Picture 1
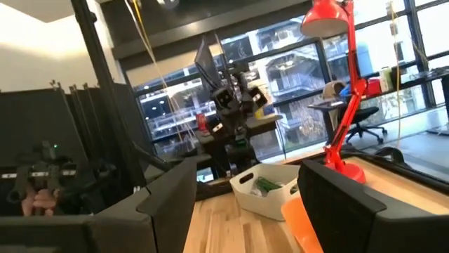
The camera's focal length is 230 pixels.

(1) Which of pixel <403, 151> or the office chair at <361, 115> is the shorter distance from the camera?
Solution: pixel <403, 151>
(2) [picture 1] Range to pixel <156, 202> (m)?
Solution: 0.06
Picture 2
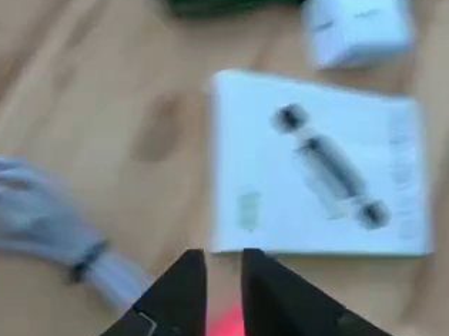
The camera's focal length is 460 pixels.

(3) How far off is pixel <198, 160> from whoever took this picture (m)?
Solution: 0.22
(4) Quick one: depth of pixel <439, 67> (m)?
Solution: 0.31
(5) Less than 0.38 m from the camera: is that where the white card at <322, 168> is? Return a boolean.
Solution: True
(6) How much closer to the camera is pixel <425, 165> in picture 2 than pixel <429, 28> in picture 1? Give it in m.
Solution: 3.40
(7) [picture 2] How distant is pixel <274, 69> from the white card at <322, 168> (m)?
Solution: 0.06
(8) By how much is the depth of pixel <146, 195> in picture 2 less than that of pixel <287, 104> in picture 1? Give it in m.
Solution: 3.48
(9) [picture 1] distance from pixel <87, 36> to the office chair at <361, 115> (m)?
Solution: 3.66
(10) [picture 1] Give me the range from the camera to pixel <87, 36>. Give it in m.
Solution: 0.70
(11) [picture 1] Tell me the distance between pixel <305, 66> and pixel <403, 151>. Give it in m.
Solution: 1.82
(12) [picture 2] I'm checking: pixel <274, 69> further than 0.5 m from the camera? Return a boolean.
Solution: False
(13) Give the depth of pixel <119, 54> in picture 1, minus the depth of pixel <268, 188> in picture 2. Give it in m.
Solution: 3.30
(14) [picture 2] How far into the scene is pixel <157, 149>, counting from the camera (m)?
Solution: 0.21
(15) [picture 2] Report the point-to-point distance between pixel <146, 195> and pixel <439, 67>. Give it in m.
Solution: 0.21
